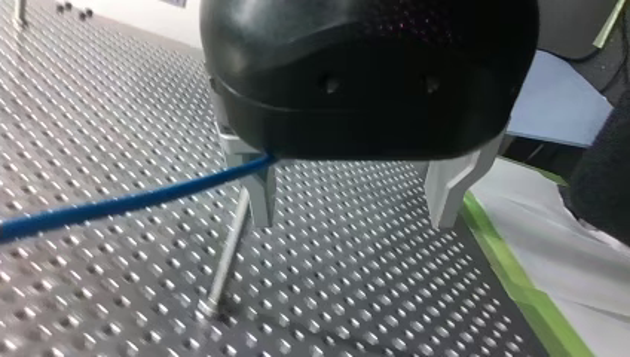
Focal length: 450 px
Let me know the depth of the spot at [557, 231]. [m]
0.598 metres.
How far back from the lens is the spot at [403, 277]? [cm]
36.4 centimetres.
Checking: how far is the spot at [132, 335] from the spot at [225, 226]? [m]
0.120 metres.
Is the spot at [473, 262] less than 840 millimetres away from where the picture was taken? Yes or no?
Yes.
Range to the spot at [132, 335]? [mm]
231 millimetres.
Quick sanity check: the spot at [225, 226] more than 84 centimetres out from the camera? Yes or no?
No.
